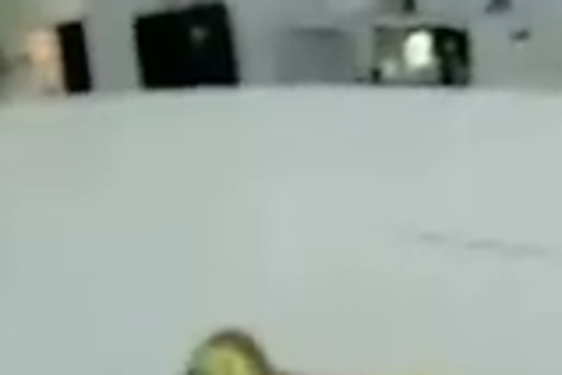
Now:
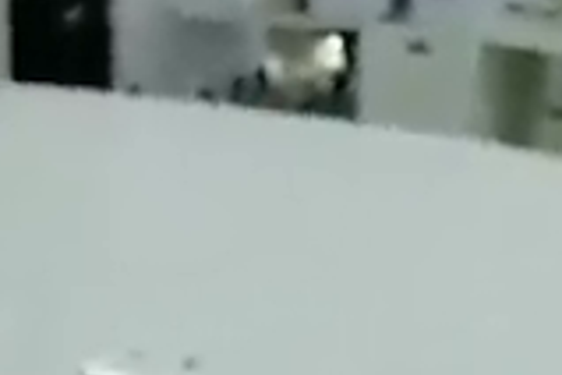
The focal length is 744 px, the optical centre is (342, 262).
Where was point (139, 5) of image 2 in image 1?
[255, 20]
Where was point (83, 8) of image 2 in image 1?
[207, 27]
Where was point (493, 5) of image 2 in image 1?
out of view
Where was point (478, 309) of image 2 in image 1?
out of view
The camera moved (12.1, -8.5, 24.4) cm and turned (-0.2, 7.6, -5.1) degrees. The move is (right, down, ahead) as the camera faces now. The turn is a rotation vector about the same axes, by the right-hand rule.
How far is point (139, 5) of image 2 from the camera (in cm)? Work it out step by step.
In image 1: (255, 20)
Lens distortion: too large to triangulate
Depth by eye: about 255.3 cm
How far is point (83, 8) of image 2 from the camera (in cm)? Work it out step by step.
In image 1: (207, 27)
Lens distortion: too large to triangulate
Depth by eye: about 241.3 cm
